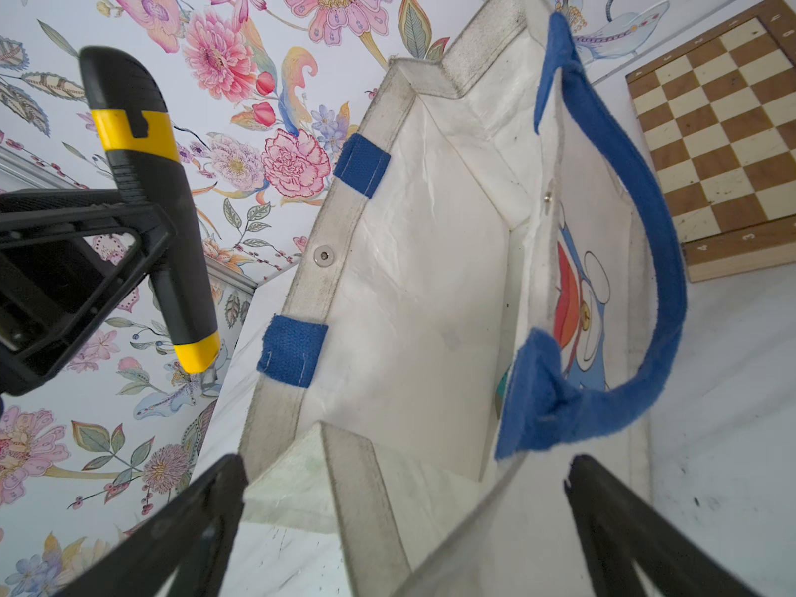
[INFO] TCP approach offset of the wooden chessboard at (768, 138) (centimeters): 21.8
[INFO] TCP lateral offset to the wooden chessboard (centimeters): 28.0 right
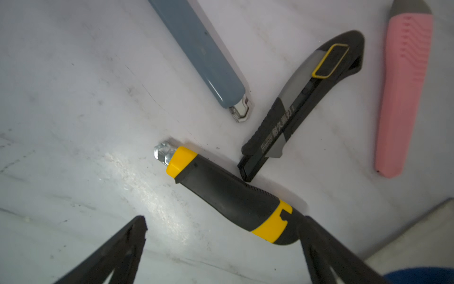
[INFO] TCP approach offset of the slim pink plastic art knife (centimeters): 10.7
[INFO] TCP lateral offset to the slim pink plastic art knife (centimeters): 17.1 right
